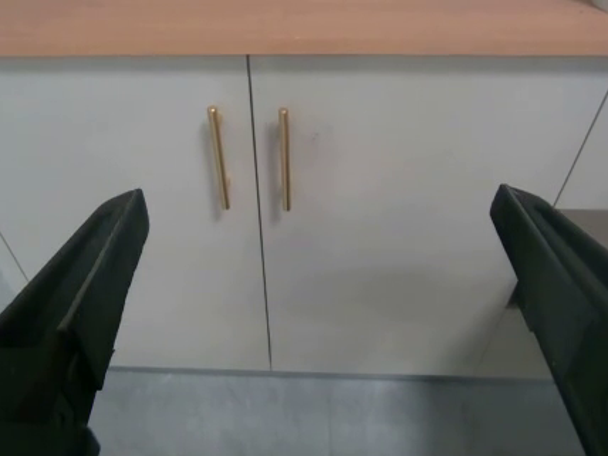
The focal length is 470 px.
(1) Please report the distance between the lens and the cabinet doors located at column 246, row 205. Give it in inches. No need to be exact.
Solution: Looks like 23 in.
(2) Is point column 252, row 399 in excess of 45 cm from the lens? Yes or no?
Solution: yes
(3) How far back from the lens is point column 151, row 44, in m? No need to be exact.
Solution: I'd say 0.44 m.
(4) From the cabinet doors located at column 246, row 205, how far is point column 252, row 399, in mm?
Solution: Close to 526 mm.
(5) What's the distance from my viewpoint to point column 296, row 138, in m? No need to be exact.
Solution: Point column 296, row 138 sits about 0.52 m away.
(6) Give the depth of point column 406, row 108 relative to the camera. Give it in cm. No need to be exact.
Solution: About 50 cm from the camera.
